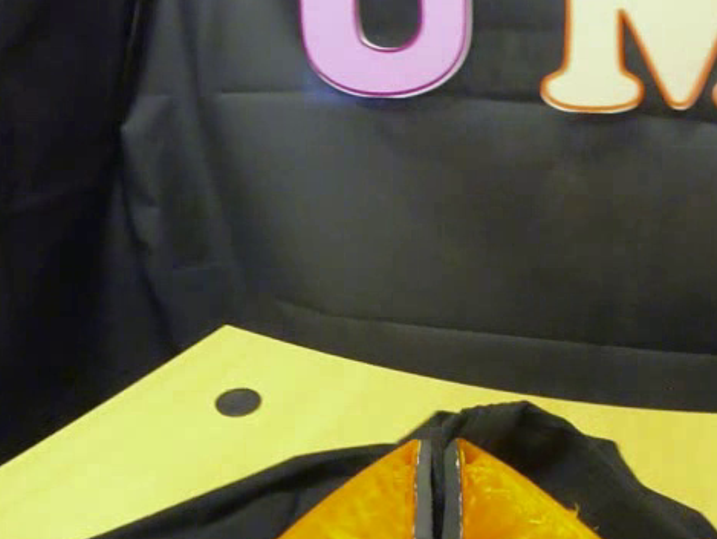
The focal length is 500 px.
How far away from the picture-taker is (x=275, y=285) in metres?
0.824

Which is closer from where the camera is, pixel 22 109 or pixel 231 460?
pixel 231 460

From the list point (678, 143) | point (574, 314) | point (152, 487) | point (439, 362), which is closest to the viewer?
point (152, 487)

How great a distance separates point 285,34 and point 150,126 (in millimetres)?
353

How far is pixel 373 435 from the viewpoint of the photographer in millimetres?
456

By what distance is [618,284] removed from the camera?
22.53 inches

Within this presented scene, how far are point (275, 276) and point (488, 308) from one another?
0.349 m

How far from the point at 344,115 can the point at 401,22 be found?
0.165 meters

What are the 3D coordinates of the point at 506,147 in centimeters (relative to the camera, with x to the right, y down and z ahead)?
(18.0, -17.1, 58.4)

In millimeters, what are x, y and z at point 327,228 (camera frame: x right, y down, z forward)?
(-45, -68, 739)

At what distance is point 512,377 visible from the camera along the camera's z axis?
68.3cm

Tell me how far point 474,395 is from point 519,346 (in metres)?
0.185

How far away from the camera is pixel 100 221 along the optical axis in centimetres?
89.5

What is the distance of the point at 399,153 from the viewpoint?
0.651 metres

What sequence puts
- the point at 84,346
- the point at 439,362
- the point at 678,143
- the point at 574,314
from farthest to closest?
the point at 84,346, the point at 439,362, the point at 574,314, the point at 678,143

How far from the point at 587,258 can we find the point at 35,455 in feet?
2.265

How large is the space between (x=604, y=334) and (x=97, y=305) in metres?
0.899

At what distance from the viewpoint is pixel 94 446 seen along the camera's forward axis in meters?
0.428

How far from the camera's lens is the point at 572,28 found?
498 mm

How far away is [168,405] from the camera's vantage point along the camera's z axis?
0.504 metres

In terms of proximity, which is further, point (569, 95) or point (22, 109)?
point (22, 109)

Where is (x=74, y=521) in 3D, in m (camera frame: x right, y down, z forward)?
(-0.255, 0.242, 0.326)
